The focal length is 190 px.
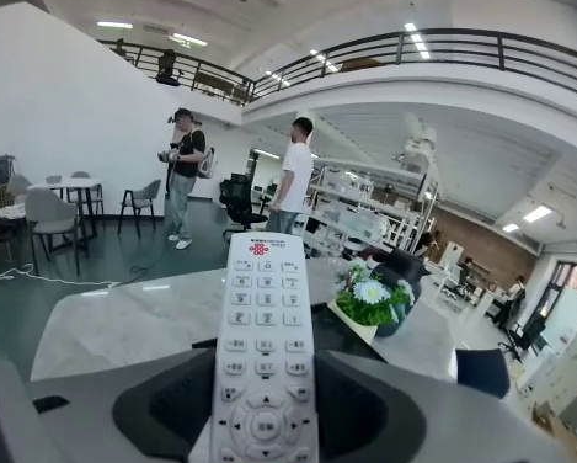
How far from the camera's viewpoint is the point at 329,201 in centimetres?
277.3

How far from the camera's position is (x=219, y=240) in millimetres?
2879

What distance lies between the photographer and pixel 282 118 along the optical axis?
3.675 meters

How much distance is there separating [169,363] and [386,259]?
0.514 meters

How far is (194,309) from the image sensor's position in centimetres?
33.8

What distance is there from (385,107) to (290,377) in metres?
2.989

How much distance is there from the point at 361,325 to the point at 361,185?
7.407ft

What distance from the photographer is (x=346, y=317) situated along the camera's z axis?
0.335 m

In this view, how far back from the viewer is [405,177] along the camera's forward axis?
79.44 inches

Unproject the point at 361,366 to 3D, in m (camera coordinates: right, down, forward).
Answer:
(0.032, 0.054, 0.063)

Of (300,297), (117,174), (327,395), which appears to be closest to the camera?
(327,395)

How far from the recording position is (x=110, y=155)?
2.031 metres

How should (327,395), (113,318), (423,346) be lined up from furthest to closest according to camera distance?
(423,346)
(113,318)
(327,395)

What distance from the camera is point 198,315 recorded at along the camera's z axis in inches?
12.85

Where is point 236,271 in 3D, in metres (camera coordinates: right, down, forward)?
(-0.029, 0.022, 0.100)

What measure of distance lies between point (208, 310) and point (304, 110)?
353.9 centimetres

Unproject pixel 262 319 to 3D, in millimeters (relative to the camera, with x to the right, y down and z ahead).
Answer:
(-13, 45, 88)

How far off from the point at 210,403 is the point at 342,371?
65 millimetres

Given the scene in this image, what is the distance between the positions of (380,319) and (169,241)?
272.0 centimetres

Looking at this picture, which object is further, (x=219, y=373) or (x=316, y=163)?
(x=316, y=163)

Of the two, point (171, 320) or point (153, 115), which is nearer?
point (171, 320)

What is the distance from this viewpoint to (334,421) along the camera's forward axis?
0.182ft

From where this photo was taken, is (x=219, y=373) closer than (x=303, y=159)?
Yes
